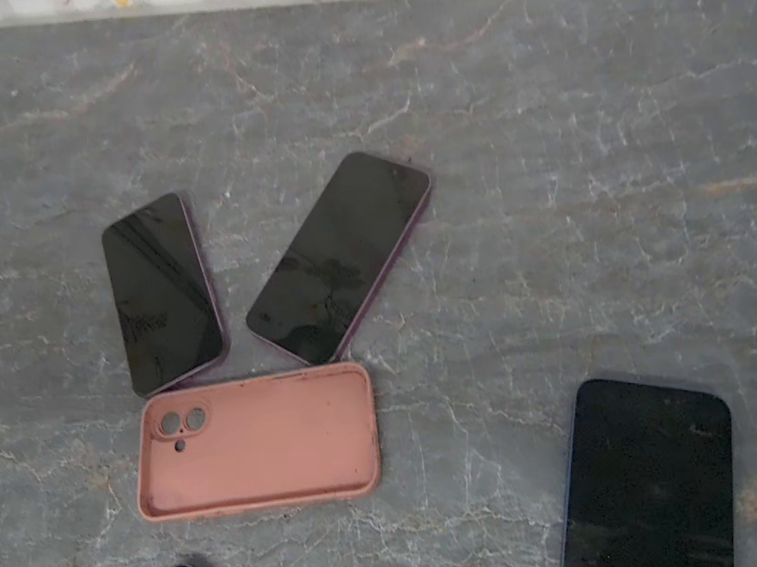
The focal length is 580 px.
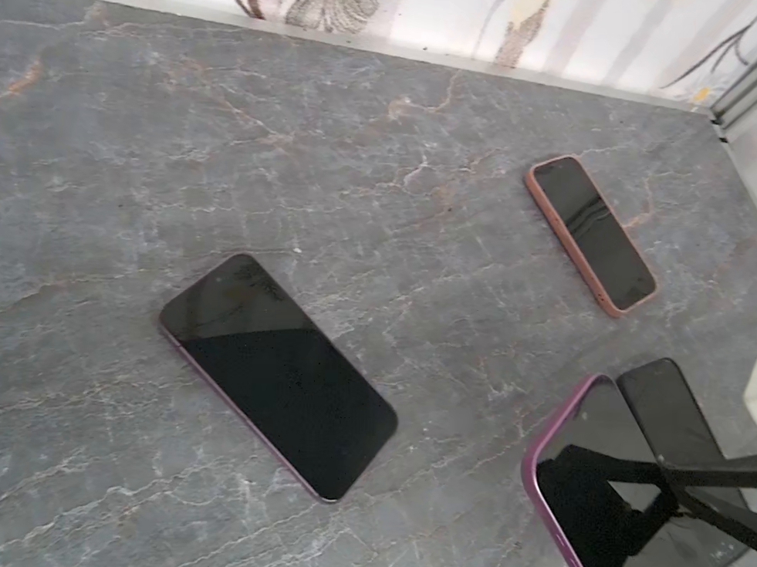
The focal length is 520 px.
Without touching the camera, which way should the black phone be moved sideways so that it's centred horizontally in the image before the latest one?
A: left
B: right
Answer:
A
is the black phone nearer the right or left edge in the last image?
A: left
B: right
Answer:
A
